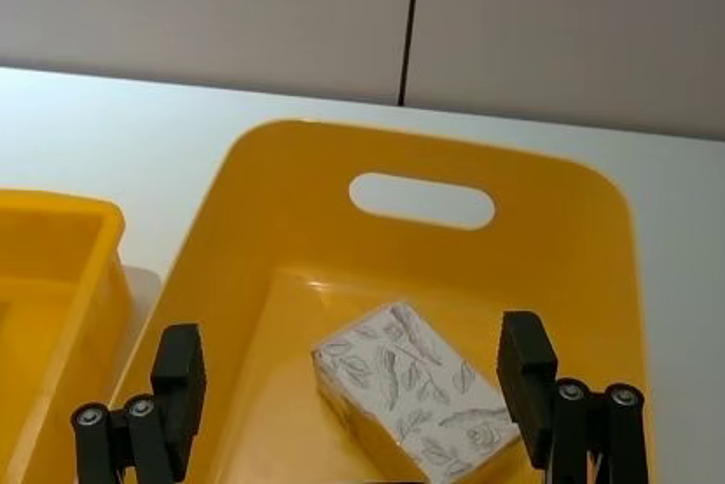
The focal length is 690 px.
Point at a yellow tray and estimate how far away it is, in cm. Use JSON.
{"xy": [283, 261], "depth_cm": 43.8}
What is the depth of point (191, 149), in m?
0.52
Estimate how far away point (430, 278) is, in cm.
43.1
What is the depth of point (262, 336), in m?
0.41
